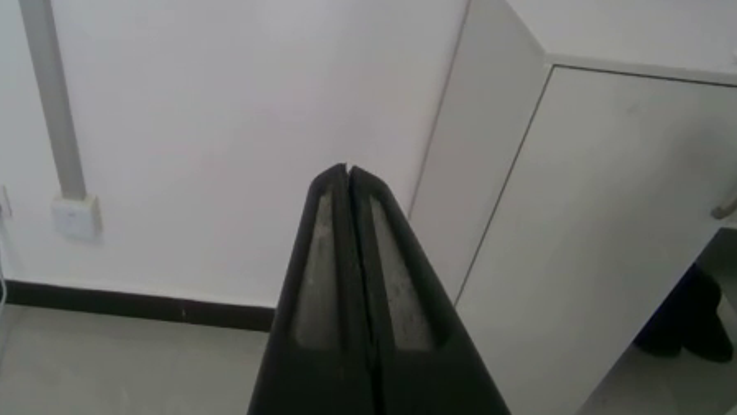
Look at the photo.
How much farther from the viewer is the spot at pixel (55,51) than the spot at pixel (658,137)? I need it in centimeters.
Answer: roughly 17.9 centimeters
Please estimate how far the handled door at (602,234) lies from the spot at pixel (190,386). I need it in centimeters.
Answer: roughly 74.8 centimeters
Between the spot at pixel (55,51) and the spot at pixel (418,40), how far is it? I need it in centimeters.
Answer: roughly 50.0 centimeters
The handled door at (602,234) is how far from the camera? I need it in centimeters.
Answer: roughly 59.5 centimeters
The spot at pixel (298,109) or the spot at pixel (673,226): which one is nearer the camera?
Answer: the spot at pixel (673,226)
